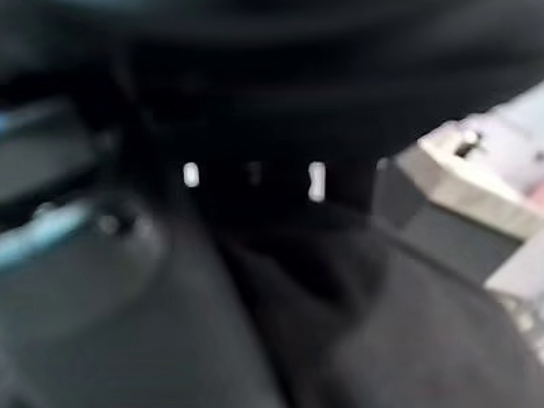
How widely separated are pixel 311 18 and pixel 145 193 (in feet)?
0.123

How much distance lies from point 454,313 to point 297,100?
101 mm

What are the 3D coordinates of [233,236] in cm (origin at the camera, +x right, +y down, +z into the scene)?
(-1.1, 1.0, 11.8)

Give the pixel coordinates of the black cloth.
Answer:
(446,401)

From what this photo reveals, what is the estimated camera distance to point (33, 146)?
0.067m

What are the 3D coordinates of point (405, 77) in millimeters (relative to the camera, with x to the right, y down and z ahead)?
(22, -20, 69)

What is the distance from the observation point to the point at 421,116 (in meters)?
0.077

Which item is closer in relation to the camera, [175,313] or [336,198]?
[175,313]

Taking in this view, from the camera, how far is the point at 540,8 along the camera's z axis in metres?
0.063

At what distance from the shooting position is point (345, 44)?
6.3 cm

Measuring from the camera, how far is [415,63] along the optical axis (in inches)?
2.62

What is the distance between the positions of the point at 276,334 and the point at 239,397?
0.017 m

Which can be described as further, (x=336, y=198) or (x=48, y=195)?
(x=336, y=198)

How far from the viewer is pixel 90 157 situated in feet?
0.225

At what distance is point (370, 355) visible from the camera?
9.9cm

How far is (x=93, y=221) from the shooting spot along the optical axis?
2.62 inches

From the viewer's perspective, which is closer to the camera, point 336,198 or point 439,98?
point 439,98

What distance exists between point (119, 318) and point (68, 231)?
16mm
